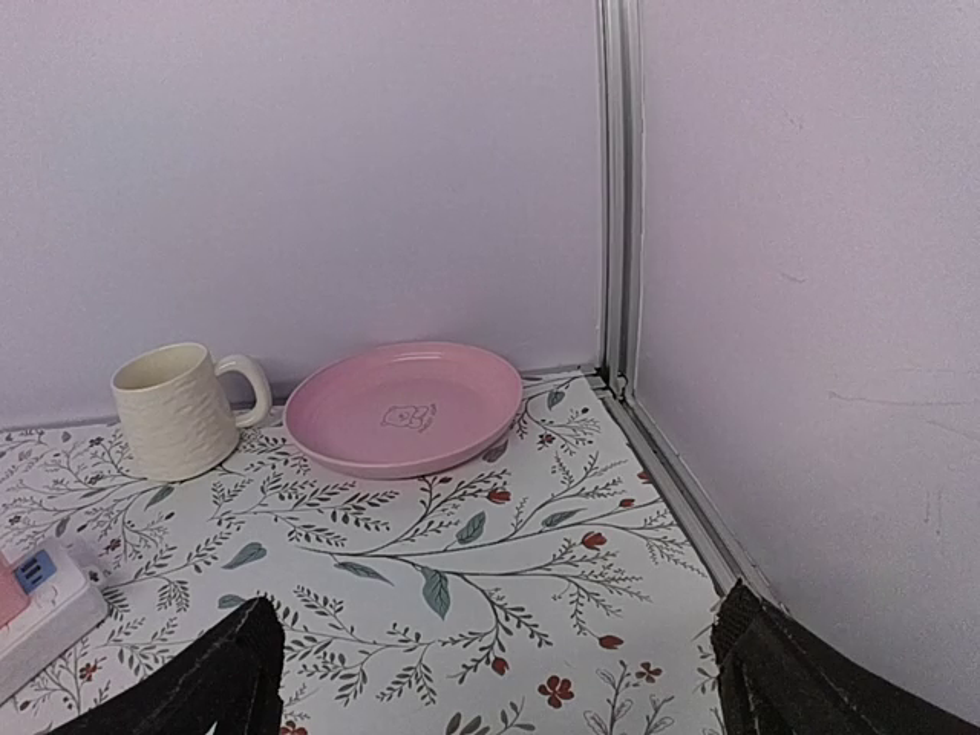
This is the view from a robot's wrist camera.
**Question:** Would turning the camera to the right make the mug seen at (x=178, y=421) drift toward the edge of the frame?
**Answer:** Yes

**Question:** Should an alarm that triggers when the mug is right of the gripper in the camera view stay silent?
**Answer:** Yes

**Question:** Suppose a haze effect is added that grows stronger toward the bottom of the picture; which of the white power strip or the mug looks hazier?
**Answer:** The white power strip

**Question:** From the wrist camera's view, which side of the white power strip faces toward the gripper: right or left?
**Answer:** Right

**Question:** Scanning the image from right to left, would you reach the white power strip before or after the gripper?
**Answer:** After

